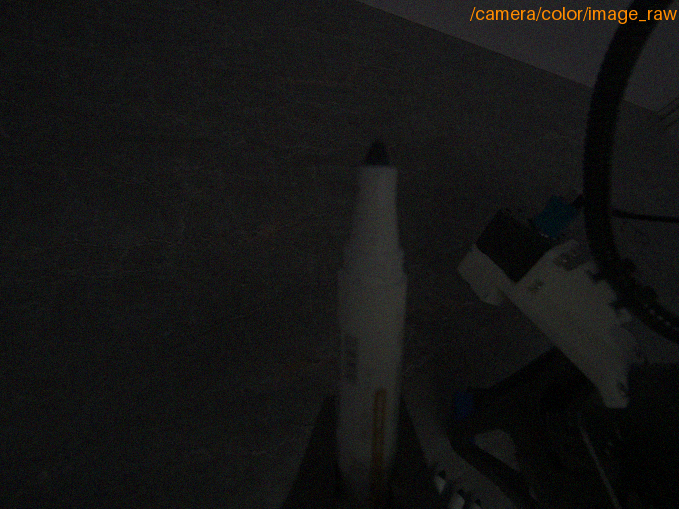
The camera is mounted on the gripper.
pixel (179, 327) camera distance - 19 centimetres.
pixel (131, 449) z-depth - 16 centimetres.
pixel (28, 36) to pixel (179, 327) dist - 27 centimetres.
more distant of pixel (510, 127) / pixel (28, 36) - Pixel (510, 127).
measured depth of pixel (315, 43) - 34 centimetres.
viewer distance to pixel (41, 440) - 16 centimetres.
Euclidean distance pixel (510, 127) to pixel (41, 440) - 51 centimetres.
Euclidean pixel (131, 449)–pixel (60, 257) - 12 centimetres.
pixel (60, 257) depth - 19 centimetres.
